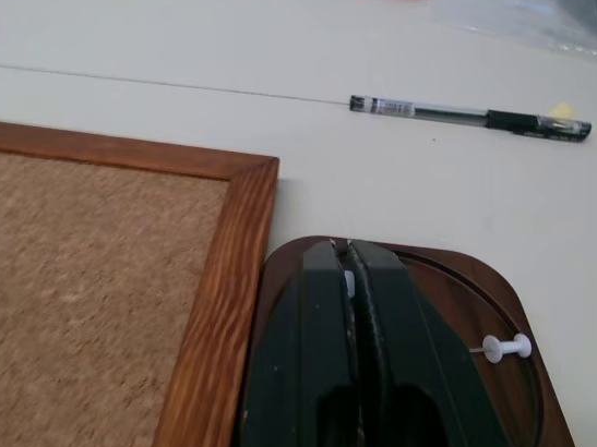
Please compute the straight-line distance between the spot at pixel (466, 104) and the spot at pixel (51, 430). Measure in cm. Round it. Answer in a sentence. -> From the spot at pixel (466, 104) to the spot at pixel (51, 430) it is 27cm.
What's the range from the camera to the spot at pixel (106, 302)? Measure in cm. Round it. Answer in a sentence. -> The spot at pixel (106, 302) sits 13cm from the camera.
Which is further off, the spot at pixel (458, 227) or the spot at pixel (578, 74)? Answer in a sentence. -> Depth comparison of the spot at pixel (458, 227) and the spot at pixel (578, 74): the farther is the spot at pixel (578, 74).
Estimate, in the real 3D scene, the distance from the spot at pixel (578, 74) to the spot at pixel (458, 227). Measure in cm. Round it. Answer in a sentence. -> The segment joining the spot at pixel (578, 74) and the spot at pixel (458, 227) has a length of 24cm.
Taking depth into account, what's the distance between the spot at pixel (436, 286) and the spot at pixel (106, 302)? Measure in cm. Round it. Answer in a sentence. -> The real-world distance between the spot at pixel (436, 286) and the spot at pixel (106, 302) is approximately 11cm.
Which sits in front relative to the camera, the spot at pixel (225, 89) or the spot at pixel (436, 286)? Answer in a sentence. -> Checking the spot at pixel (225, 89) against the spot at pixel (436, 286), the one with less depth is the spot at pixel (436, 286).
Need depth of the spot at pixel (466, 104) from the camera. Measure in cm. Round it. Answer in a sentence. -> The spot at pixel (466, 104) has a depth from the camera of 28cm.
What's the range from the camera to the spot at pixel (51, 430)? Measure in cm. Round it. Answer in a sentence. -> The camera depth at the spot at pixel (51, 430) is 10cm.
